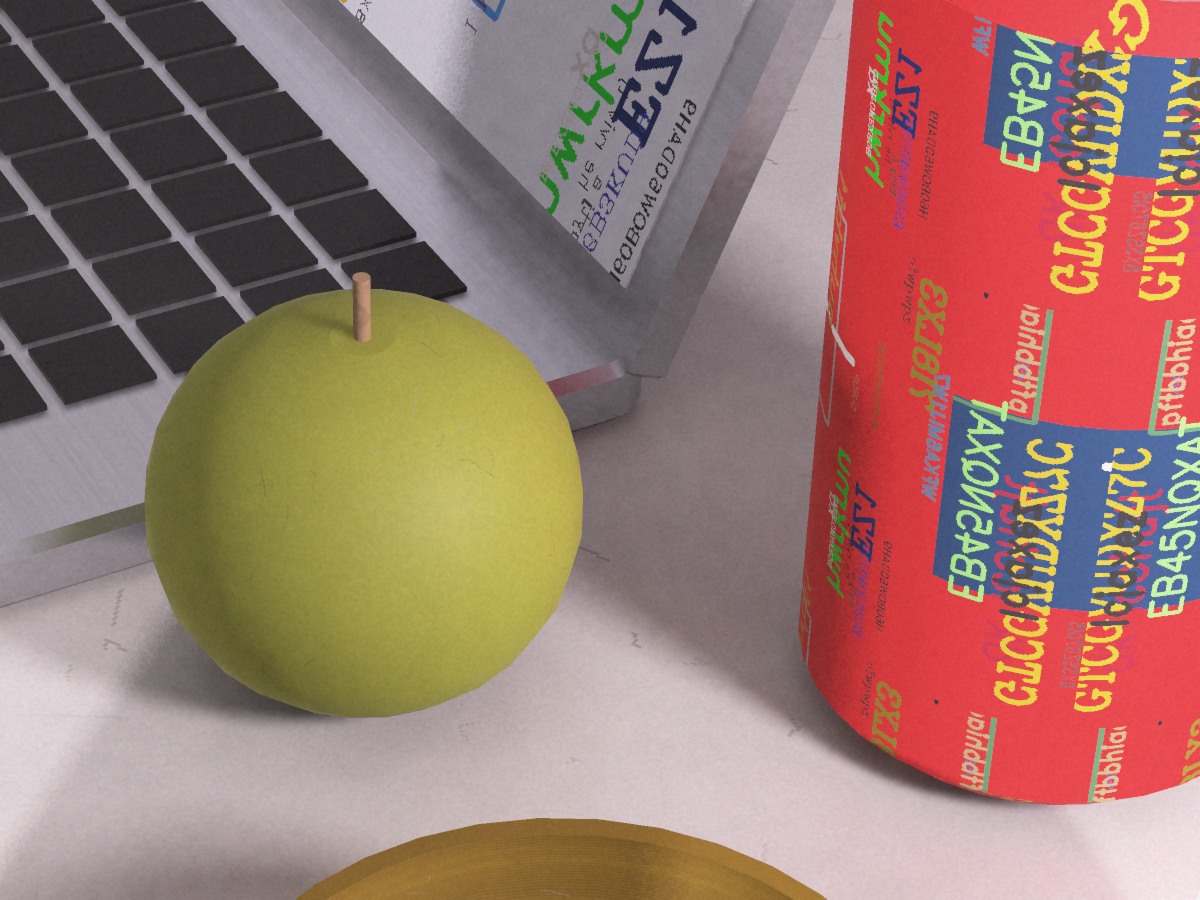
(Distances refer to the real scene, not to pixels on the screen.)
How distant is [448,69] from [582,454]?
0.287ft

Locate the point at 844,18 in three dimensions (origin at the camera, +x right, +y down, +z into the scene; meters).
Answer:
(0.050, -0.087, 0.662)

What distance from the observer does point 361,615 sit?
452mm

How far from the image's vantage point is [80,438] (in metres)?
0.520

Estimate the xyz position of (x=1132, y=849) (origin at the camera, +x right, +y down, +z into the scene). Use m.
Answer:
(0.076, 0.057, 0.469)

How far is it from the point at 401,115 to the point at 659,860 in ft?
0.722

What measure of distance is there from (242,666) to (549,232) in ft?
0.412

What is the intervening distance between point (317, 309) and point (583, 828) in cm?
9.4

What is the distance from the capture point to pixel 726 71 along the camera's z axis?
527 millimetres

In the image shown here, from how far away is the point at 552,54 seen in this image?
564 millimetres

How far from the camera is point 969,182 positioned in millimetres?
415

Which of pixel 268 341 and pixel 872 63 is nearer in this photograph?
pixel 872 63

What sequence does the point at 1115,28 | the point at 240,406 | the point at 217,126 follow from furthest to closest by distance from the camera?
the point at 217,126 > the point at 240,406 > the point at 1115,28

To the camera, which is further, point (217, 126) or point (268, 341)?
point (217, 126)

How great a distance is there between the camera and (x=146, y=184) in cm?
58.1

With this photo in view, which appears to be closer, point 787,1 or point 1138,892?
point 1138,892

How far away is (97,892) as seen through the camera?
45.5cm

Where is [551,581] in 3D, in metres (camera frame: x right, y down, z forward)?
(-0.007, 0.019, 0.469)

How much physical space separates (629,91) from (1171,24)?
0.164 metres

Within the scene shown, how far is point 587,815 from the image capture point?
0.471 m

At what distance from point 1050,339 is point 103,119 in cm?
23.4

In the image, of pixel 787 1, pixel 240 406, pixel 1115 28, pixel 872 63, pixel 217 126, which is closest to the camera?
pixel 1115 28

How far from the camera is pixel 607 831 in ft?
1.370
